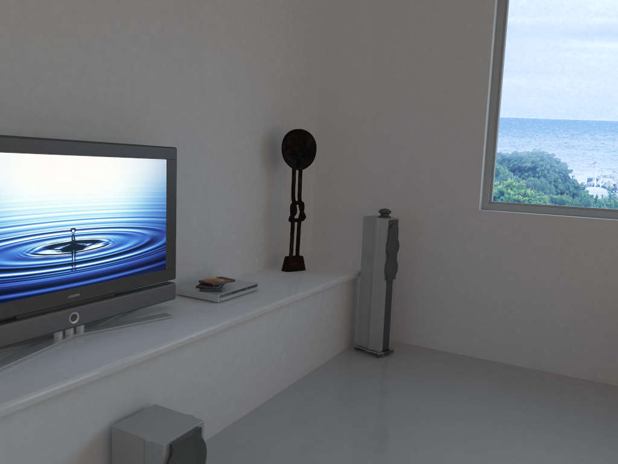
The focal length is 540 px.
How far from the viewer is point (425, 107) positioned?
4386 millimetres

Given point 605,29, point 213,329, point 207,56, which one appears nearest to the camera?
point 213,329

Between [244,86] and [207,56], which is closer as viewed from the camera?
[207,56]

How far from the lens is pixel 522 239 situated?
411 centimetres

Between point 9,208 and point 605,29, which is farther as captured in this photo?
point 605,29

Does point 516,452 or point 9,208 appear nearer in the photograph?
point 9,208

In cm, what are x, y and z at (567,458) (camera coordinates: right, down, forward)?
(138, 121, 286)

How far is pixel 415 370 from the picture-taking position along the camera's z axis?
13.3 ft

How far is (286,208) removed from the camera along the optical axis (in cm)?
457

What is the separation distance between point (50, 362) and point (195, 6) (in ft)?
7.55

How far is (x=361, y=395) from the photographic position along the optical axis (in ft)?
11.7

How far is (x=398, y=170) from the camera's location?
4545 mm

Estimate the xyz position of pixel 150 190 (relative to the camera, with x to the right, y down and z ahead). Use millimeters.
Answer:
(-845, -224, 2855)

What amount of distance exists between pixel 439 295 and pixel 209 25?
8.98ft

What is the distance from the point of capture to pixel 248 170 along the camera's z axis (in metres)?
4.03

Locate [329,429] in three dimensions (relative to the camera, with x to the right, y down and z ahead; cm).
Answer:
(12, 113, 308)

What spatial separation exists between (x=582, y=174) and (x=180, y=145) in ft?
9.58

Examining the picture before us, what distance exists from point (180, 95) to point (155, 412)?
1.90 meters

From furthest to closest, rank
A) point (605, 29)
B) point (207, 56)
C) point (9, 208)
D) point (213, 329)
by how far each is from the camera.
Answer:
point (605, 29) → point (207, 56) → point (213, 329) → point (9, 208)

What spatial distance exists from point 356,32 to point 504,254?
224 centimetres

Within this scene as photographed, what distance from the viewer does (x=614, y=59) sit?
3.83m

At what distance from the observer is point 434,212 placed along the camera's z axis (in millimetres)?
4424

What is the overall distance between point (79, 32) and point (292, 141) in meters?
1.83
